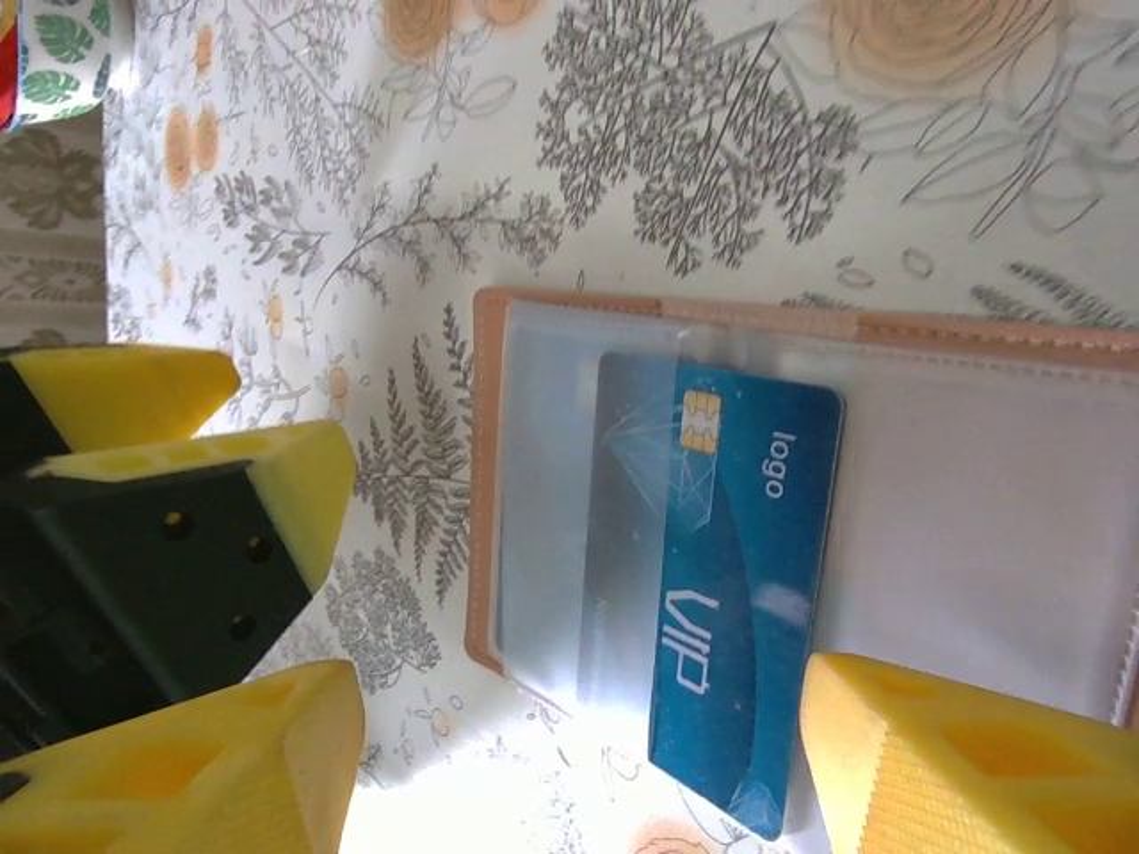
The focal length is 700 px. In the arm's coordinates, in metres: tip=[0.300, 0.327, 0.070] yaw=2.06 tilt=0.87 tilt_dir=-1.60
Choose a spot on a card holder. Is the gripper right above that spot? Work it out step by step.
Card holder: pixel (997, 536)
Spot straight below the gripper: (780, 603)
Offset right in the picture ≈ 0.035 m
Offset up in the picture ≈ 0.017 m
Picture right, in the arm's axes = (cos(yaw), sin(yaw)) = (cos(2.06), sin(2.06)) = (-0.470, 0.883)
Picture up, in the arm's axes = (-sin(yaw), cos(yaw)) = (-0.883, -0.470)
Move = offset right * picture right + offset up * picture up = 0.035 * (-0.470, 0.883) + 0.017 * (-0.883, -0.470) = (-0.031, 0.023) m
New position = tip + move = (0.300, 0.327) + (-0.031, 0.023) = (0.269, 0.350) m
Length of the move = sqrt((-0.031)^2 + 0.023^2) = 0.039 m
Lined up (within 0.02 m)? 0.039 >= 0.02, so no
